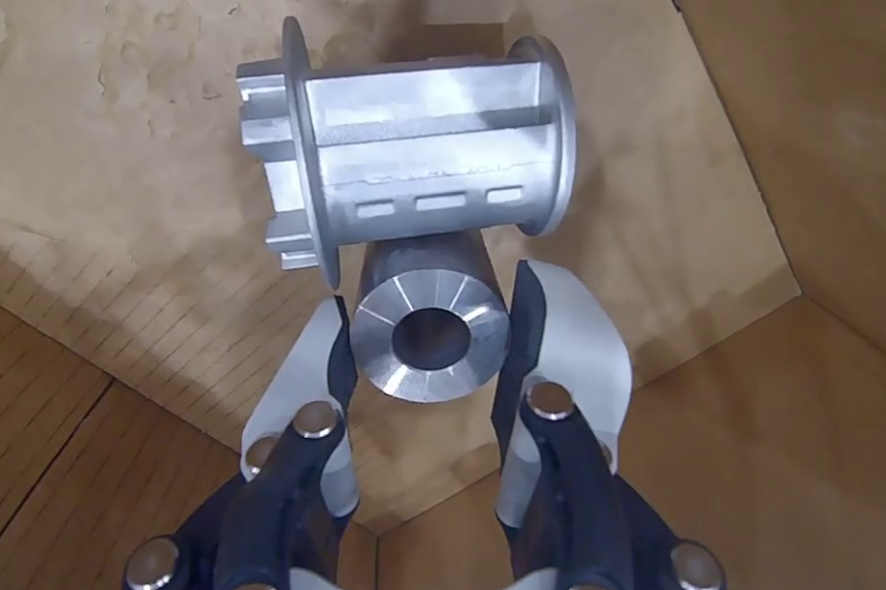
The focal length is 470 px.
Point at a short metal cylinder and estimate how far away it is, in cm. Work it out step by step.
Position in the image: (430, 323)
Endpoints: (351, 328), (506, 309)
Span in the image = √((506 - 351)² + (328 - 309)²) = 156 px
Actual span ≈ 3.3 cm
Depth = focal length · actual span / span in the image = 470 · 3.3 / 156 = 9.9 cm
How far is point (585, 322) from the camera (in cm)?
9.6
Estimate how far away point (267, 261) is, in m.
0.16
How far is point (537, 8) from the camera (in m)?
0.13
